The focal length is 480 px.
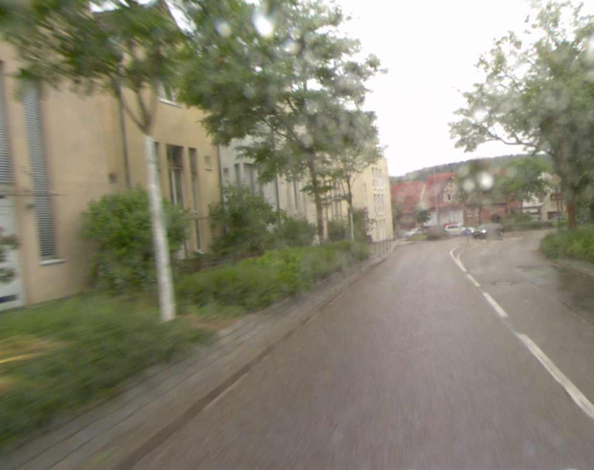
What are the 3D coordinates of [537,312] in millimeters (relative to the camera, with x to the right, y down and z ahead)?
(4669, 1500, 8468)

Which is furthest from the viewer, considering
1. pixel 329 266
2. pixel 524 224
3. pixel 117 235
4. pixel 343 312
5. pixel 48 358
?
pixel 524 224

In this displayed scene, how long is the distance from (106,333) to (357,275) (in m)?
12.3

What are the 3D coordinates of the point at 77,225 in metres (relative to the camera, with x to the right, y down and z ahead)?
(-4.69, -0.22, 12.40)

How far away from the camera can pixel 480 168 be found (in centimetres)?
6287

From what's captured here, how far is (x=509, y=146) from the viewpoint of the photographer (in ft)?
70.6

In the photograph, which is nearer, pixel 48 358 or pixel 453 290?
pixel 48 358

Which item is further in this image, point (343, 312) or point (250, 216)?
point (250, 216)

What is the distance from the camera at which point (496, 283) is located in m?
13.2

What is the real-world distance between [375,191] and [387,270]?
102ft

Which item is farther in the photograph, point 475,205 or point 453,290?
point 475,205

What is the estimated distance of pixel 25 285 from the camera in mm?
11305

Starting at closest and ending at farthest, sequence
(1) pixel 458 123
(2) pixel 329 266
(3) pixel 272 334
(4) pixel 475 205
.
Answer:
(3) pixel 272 334
(2) pixel 329 266
(1) pixel 458 123
(4) pixel 475 205

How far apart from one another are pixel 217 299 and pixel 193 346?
2.12 metres

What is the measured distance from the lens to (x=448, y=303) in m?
10.2

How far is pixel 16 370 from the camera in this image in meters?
3.82

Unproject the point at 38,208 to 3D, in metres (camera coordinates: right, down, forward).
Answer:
(-5.18, -0.56, 11.77)

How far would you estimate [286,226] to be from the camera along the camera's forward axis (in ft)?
82.2

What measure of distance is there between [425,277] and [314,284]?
20.8 feet

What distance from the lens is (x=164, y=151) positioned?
18281 mm

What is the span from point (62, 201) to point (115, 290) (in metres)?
2.32

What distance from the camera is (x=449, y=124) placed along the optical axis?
2116 cm

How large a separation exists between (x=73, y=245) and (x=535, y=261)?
17289 mm
